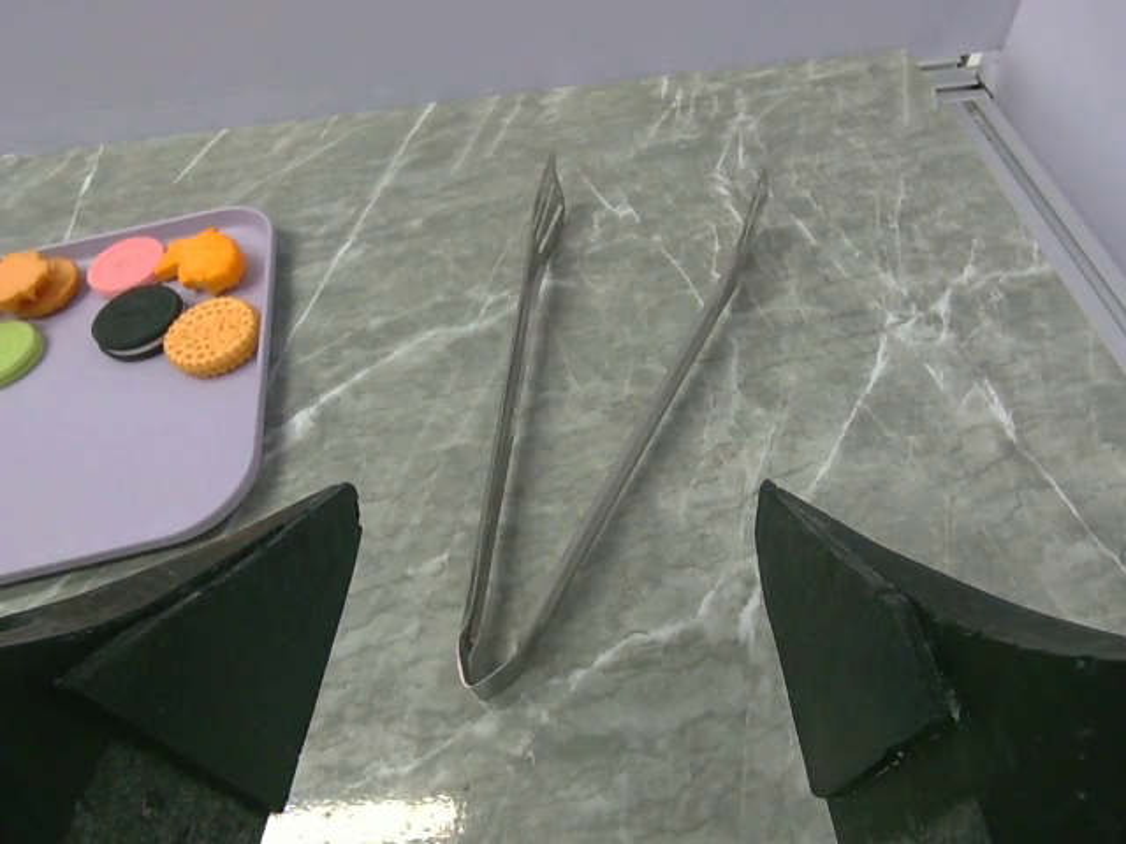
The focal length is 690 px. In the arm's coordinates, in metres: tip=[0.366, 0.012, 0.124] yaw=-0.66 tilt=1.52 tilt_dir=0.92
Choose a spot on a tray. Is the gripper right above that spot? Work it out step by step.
Tray: at (131, 458)
Spot straight below the gripper: (601, 673)
Gap right in the picture ≈ -0.216 m
Gap up in the picture ≈ 0.099 m
Picture right, in the arm's axes = (cos(yaw), sin(yaw)) = (cos(-0.66), sin(-0.66)) = (0.790, -0.613)
Picture up, in the arm's axes = (-sin(yaw), cos(yaw)) = (0.613, 0.790)
Move = gap right × picture right + gap up × picture up = -0.216 × (0.790, -0.613) + 0.099 × (0.613, 0.790) = (-0.110, 0.211) m
New position = tip + move = (0.366, 0.012) + (-0.110, 0.211) = (0.256, 0.223) m
Length of the move = √((-0.110)² + 0.211²) = 0.238 m
Lined up (within 0.02 m)? 0.238 ≥ 0.02, so no
